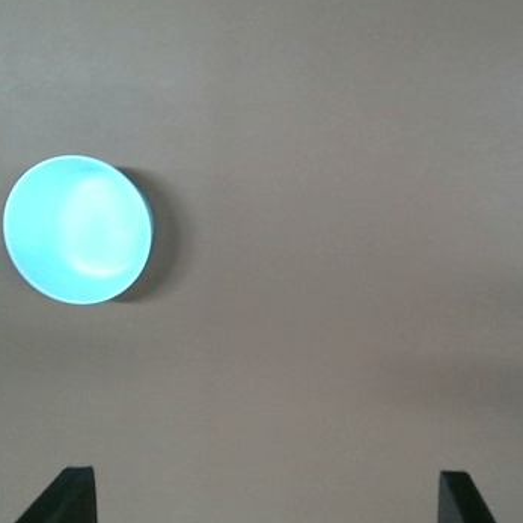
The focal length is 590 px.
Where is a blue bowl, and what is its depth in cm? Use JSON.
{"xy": [77, 223], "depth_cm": 50.1}
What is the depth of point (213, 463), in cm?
54.5
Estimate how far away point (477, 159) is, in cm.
48.5
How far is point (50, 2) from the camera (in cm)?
47.6
